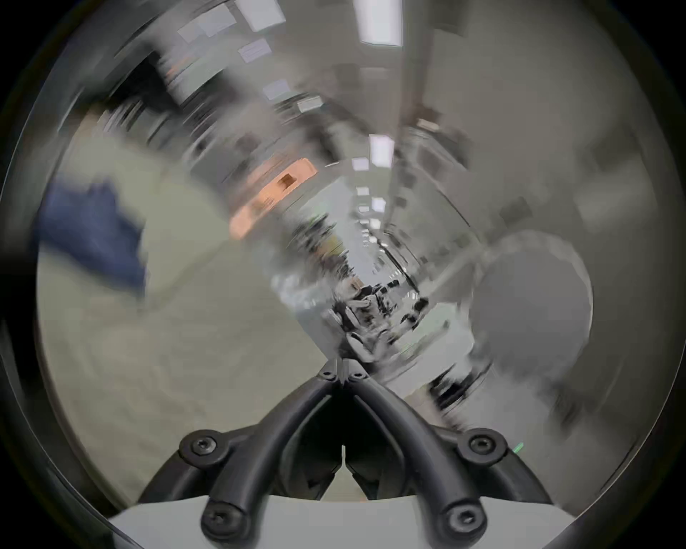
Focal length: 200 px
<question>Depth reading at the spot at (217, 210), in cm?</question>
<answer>approximately 100.5 cm</answer>
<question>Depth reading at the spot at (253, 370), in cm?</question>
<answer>approximately 58.2 cm</answer>
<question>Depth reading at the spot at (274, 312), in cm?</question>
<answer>approximately 101.3 cm</answer>
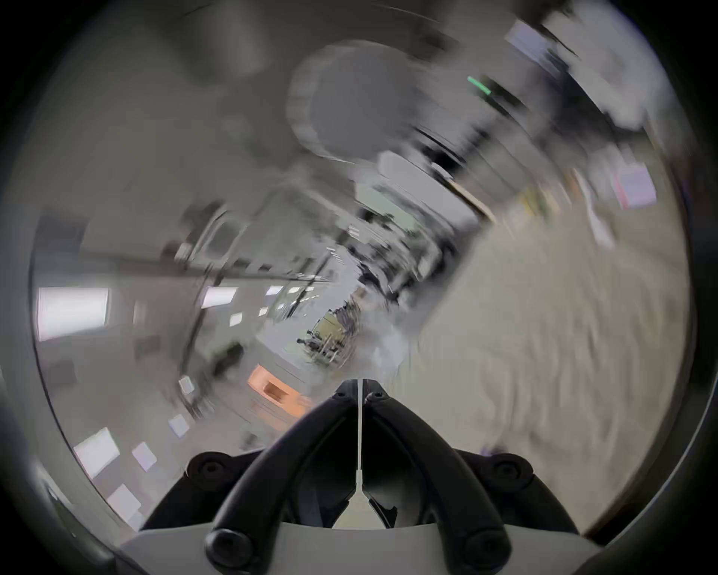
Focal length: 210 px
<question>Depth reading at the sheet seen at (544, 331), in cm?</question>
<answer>approximately 40.1 cm</answer>
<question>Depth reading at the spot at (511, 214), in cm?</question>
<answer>approximately 91.3 cm</answer>
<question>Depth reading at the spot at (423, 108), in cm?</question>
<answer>approximately 100.9 cm</answer>
